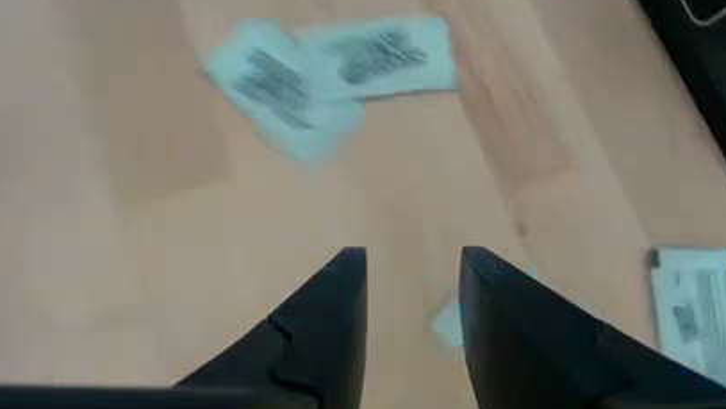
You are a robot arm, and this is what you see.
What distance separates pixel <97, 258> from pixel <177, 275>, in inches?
1.2in
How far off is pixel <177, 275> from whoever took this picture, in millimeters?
209mm
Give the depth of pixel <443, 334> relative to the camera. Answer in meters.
0.212m
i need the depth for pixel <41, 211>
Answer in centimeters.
21.0cm
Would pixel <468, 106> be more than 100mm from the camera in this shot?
yes
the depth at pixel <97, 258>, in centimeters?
20.8cm
